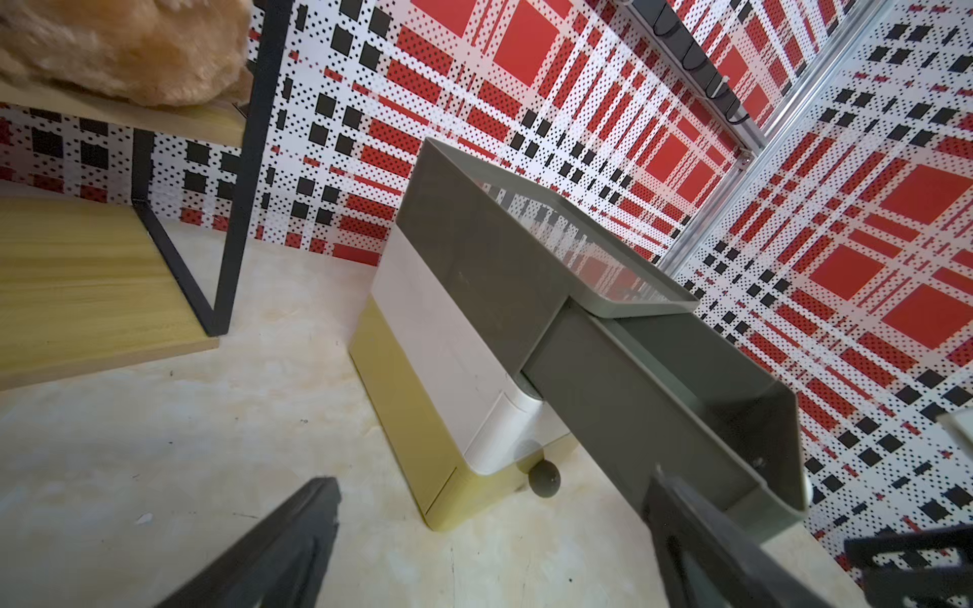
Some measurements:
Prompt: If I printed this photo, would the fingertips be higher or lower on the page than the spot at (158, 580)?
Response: In the photo, the fingertips appear higher than the spot at (158, 580).

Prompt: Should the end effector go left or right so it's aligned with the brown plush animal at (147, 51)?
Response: Hmm, left.

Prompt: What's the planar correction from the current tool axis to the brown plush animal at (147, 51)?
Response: It's 14.1 centimetres to the left and 11.0 centimetres up in the gripper's frame.

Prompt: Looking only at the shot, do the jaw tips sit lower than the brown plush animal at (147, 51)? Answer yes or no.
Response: Yes.

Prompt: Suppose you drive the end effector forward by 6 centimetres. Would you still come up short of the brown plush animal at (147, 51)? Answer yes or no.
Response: yes

